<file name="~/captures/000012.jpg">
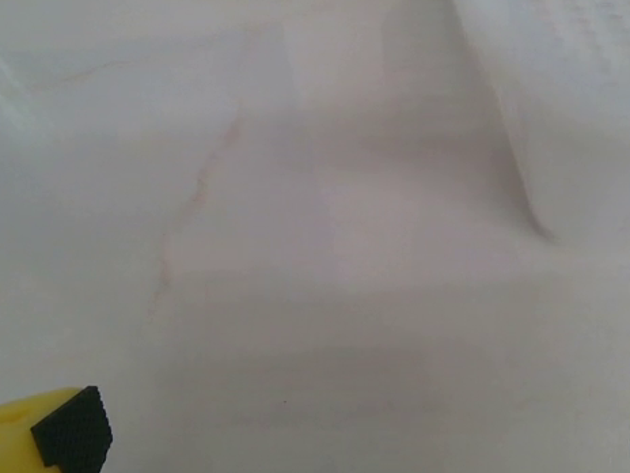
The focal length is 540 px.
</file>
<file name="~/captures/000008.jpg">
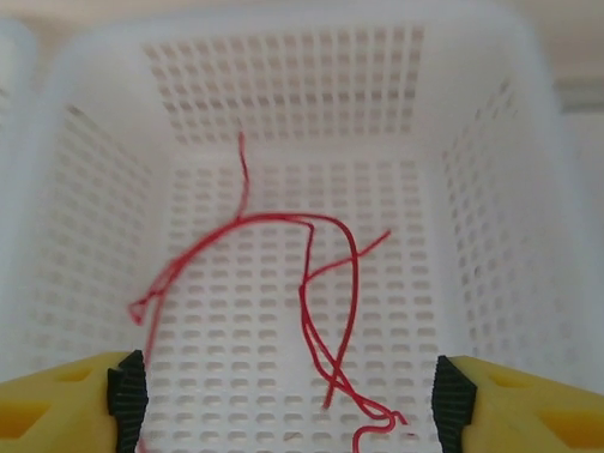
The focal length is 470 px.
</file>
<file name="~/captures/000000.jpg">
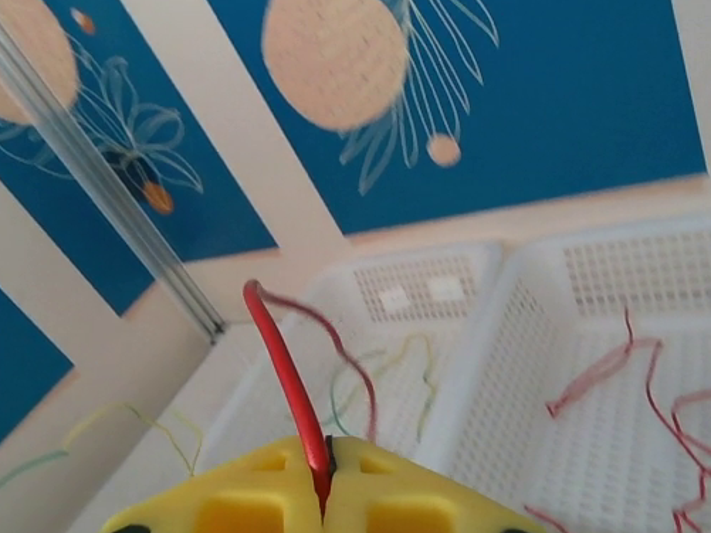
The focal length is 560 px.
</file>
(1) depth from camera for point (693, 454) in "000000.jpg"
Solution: 447 millimeters
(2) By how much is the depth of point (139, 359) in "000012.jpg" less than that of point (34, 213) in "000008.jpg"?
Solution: 36 millimeters
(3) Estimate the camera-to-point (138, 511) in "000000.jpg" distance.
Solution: 66 millimeters
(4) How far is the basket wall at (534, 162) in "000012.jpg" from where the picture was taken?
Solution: 202 millimeters
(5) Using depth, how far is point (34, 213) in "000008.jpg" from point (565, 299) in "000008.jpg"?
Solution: 241 millimeters
